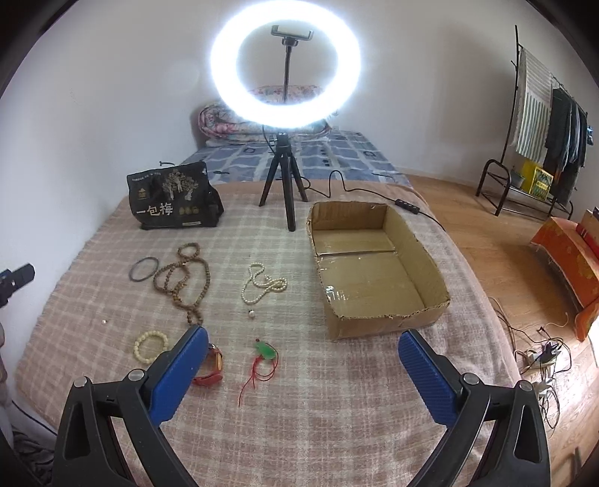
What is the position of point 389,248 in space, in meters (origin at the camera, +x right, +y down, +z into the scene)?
(0.168, -0.023, 0.419)

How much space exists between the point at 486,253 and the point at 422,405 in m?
1.14

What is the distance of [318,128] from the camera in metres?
1.09

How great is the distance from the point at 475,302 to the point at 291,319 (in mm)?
323

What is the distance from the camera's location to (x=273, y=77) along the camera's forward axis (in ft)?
3.95

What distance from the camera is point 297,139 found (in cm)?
112.6

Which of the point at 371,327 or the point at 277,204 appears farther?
the point at 277,204

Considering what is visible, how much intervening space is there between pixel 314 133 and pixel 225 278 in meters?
1.04

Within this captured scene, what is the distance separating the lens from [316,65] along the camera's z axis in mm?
1147

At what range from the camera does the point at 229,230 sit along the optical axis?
1.554 feet

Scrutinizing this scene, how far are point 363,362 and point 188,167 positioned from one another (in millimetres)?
470

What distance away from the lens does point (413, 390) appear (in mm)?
226

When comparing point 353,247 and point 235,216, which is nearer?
point 353,247

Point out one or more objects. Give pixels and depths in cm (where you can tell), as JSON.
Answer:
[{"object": "red watch", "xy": [212, 369], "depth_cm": 25.3}, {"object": "green pendant", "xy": [266, 350], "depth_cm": 27.5}, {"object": "clothes rack", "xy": [543, 124]}, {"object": "ring light", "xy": [286, 66]}]

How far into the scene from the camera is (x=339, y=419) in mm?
210

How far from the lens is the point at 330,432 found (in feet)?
0.65

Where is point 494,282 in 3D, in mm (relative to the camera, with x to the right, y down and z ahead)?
(894, 104, 786)

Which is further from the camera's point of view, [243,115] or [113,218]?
[113,218]
